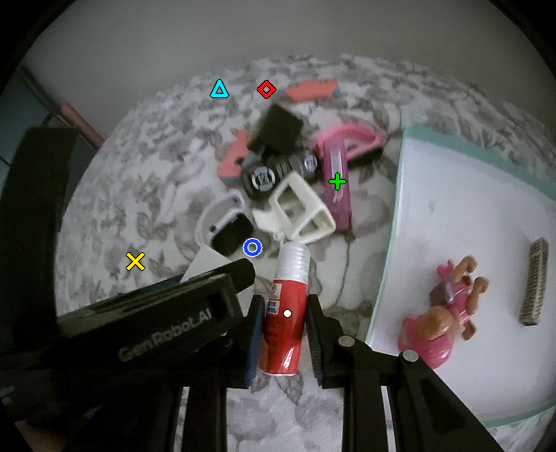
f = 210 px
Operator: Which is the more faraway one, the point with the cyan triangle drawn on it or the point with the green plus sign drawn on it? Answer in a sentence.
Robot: The point with the cyan triangle drawn on it, it's more distant.
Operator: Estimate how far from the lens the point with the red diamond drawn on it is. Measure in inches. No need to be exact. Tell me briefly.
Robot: Approximately 11 inches.
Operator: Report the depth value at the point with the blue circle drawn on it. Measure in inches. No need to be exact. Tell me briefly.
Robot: Maybe 7 inches.
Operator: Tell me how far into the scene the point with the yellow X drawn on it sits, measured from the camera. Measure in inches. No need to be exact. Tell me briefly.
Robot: Looks like 9 inches.
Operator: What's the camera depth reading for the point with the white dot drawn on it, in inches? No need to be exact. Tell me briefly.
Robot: Around 4 inches.
